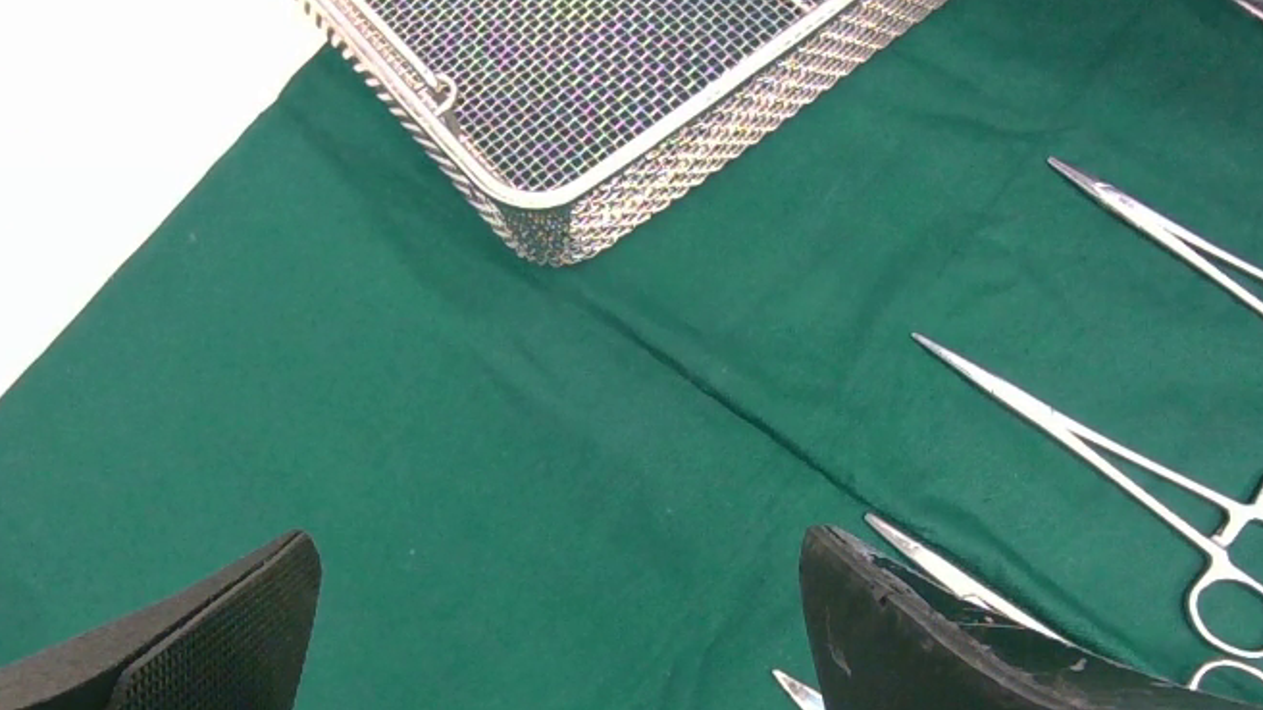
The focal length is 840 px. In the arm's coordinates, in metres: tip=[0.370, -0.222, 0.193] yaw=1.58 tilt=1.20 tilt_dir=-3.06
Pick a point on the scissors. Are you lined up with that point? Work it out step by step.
Scissors: pixel (1165, 233)
Going straight down, the gripper lands at: (634, 636)
Gap right in the picture ≈ 0.210 m
Gap up in the picture ≈ 0.151 m
Picture right, in the arm's axes = (cos(yaw), sin(yaw)) = (cos(1.58), sin(1.58)) = (-0.009, 1.000)
Picture up, in the arm's axes = (-sin(yaw), cos(yaw)) = (-1.000, -0.009)
Move = gap right × picture right + gap up × picture up = 0.210 × (-0.009, 1.000) + 0.151 × (-1.000, -0.009) = (-0.153, 0.209) m
New position = tip + move = (0.370, -0.222) + (-0.153, 0.209) = (0.217, -0.013) m
Distance to move = √((-0.153)² + 0.209²) = 0.259 m
Lined up (within 0.02 m)? 0.259 ≥ 0.02, so no
